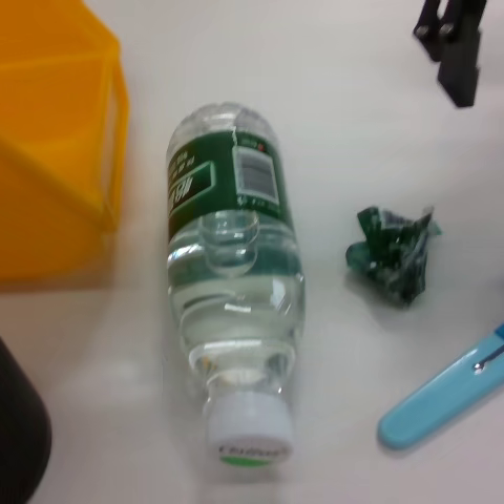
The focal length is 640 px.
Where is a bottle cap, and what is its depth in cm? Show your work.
Location: (248, 435)
Edges: (207, 429), (292, 429)
Size in the image = 292 - 207 = 85 px
Actual size ~ 3.1 cm
Depth = focal length * actual size / size in the image = 640 * 3.1 / 85 = 23.3 cm
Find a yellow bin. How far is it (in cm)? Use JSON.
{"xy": [34, 79], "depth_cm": 37.8}
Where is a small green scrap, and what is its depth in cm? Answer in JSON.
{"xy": [391, 257], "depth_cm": 29.6}
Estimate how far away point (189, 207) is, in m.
0.286
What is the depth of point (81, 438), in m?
0.284
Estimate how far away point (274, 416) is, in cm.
23.1
